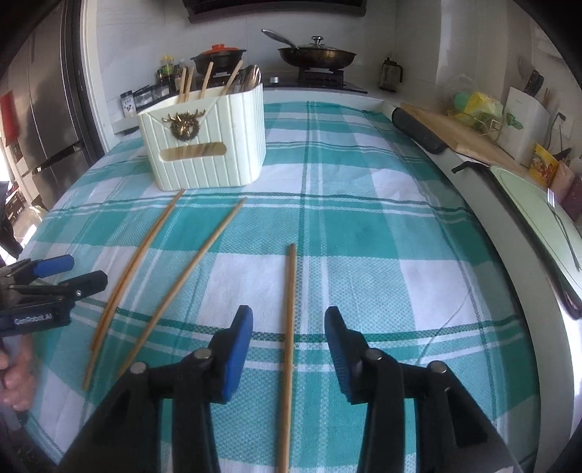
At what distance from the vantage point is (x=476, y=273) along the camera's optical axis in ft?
0.60

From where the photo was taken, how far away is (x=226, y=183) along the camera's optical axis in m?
0.28

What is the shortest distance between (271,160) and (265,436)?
34.3cm

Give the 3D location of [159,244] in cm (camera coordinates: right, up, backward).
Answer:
(-14.0, 0.8, -21.6)

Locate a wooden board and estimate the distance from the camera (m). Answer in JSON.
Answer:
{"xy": [455, 135], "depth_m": 0.286}

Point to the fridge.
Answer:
(47, 108)

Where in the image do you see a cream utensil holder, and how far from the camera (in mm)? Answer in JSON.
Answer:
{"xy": [203, 146], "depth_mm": 236}

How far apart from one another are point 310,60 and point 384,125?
0.43 m

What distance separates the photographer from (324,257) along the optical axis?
20.3cm

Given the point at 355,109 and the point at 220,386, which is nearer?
the point at 220,386

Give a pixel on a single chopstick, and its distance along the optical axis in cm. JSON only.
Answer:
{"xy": [196, 258], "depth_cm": 20.0}

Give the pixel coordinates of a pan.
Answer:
(316, 54)

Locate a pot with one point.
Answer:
(218, 58)

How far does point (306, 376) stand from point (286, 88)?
769 mm

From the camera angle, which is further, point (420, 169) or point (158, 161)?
point (420, 169)

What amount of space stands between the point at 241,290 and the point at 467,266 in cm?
23.9

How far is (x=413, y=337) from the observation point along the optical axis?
14.8 centimetres

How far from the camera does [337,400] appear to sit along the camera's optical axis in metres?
0.12

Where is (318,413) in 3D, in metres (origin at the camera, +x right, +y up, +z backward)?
(0.020, -0.105, -0.117)

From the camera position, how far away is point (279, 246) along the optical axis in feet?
0.70

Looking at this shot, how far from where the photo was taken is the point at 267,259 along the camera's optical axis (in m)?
0.20

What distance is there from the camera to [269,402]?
0.12 metres

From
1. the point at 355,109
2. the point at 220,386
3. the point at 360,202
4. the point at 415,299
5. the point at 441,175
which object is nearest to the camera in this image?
the point at 220,386
